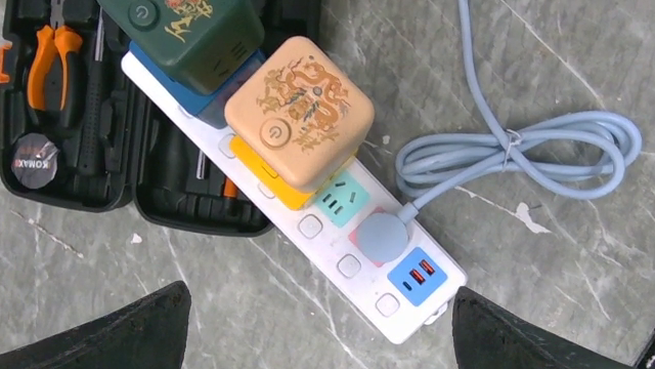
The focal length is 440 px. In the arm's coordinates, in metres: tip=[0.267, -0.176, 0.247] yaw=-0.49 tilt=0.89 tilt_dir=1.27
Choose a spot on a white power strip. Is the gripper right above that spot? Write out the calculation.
White power strip: pixel (401, 291)
Going straight down, the gripper lands at: (385, 261)
Error right in the picture ≈ 0.010 m
Error up in the picture ≈ -0.024 m
Picture right, in the arm's axes = (cos(yaw), sin(yaw)) = (cos(-0.49), sin(-0.49)) = (0.882, -0.471)
Picture up, in the arm's axes = (-sin(yaw), cos(yaw)) = (0.471, 0.882)
Move = error right × picture right + error up × picture up = 0.010 × (0.882, -0.471) + (-0.024) × (0.471, 0.882) = (-0.002, -0.026) m
Target = tip + move = (0.267, -0.176) + (-0.002, -0.026) = (0.265, -0.202) m
Distance to move = √((-0.002)² + (-0.026)²) = 0.026 m
Lined up (within 0.02 m)? 0.026 ≥ 0.02, so no
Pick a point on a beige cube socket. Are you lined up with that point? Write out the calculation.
Beige cube socket: pixel (299, 112)
Going straight down, the gripper lands at: (385, 261)
Error right in the picture ≈ -0.027 m
Error up in the picture ≈ 0.076 m
Picture right, in the arm's axes = (cos(yaw), sin(yaw)) = (cos(-0.49), sin(-0.49)) = (0.882, -0.471)
Picture up, in the arm's axes = (-sin(yaw), cos(yaw)) = (0.471, 0.882)
Move = error right × picture right + error up × picture up = -0.027 × (0.882, -0.471) + 0.076 × (0.471, 0.882) = (0.012, 0.080) m
Target = tip + move = (0.267, -0.176) + (0.012, 0.080) = (0.279, -0.096) m
Distance to move = √(0.012² + 0.080²) = 0.081 m
Lined up (within 0.02 m)? 0.081 ≥ 0.02, so no
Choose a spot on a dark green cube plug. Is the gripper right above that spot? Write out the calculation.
Dark green cube plug: pixel (197, 30)
Going straight down, the gripper lands at: (385, 261)
Error right in the picture ≈ -0.073 m
Error up in the picture ≈ 0.114 m
Picture right, in the arm's axes = (cos(yaw), sin(yaw)) = (cos(-0.49), sin(-0.49)) = (0.882, -0.471)
Picture up, in the arm's axes = (-sin(yaw), cos(yaw)) = (0.471, 0.882)
Move = error right × picture right + error up × picture up = -0.073 × (0.882, -0.471) + 0.114 × (0.471, 0.882) = (-0.011, 0.135) m
Target = tip + move = (0.267, -0.176) + (-0.011, 0.135) = (0.256, -0.041) m
Distance to move = √((-0.011)² + 0.135²) = 0.135 m
Lined up (within 0.02 m)? 0.135 ≥ 0.02, so no
